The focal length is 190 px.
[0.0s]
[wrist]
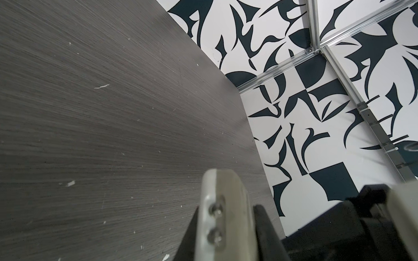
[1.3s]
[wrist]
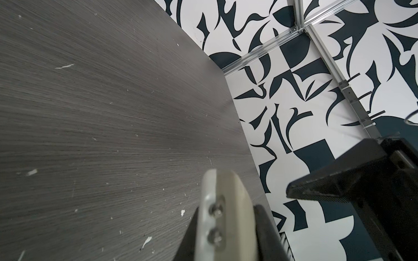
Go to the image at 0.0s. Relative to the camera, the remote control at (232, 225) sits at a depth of 6.3 centimetres.
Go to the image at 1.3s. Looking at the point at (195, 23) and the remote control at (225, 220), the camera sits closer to the remote control at (225, 220).
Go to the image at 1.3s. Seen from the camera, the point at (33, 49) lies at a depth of 20.7 centimetres.
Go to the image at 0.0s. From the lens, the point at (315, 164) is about 73.2 centimetres away.
